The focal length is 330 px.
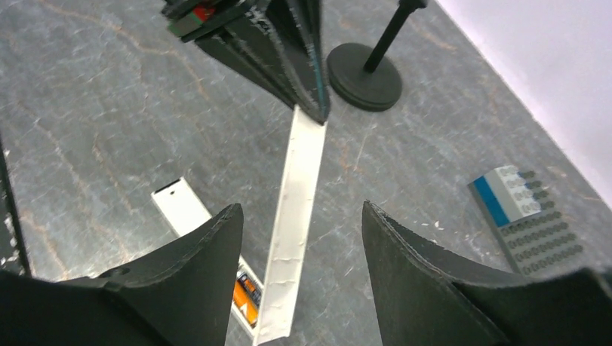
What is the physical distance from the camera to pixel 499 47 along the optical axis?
606mm

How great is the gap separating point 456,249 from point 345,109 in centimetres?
21.6

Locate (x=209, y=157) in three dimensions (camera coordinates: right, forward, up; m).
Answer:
(-0.098, 0.330, 0.015)

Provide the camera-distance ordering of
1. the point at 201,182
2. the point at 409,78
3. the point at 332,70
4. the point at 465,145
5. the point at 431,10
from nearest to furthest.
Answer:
the point at 201,182, the point at 332,70, the point at 465,145, the point at 409,78, the point at 431,10

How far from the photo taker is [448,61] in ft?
1.836

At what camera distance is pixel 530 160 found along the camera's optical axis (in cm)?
50.2

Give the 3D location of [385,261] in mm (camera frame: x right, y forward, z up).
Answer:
(26, 105, -29)

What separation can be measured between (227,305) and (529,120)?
617 mm

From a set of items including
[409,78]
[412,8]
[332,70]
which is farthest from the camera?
[409,78]

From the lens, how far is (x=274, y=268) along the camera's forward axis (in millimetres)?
183

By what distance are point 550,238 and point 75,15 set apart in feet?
2.082

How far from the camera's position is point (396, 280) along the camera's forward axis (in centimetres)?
9.4

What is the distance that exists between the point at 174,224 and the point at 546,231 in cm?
45.2

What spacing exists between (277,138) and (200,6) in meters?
0.228

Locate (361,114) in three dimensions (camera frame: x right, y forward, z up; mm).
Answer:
(72, 428, 76)

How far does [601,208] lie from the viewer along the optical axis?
505 millimetres

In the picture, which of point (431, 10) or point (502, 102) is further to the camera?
point (431, 10)

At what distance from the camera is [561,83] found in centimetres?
54.6

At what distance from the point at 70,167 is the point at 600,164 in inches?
28.88

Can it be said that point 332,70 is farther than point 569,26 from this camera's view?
No

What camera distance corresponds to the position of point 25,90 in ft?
0.986

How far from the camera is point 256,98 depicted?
38.5 cm

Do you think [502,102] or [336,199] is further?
[502,102]
